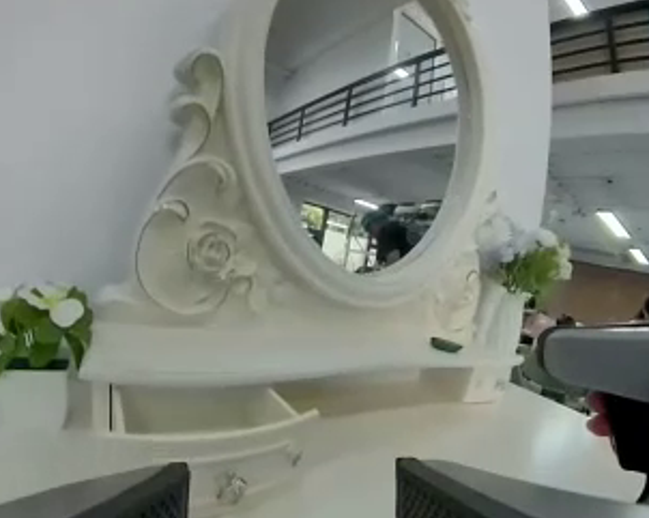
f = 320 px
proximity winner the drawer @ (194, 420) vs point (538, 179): the drawer @ (194, 420)
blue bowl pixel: blue bowl not visible
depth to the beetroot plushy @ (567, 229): not in the image
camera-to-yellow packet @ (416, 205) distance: yellow packet not visible
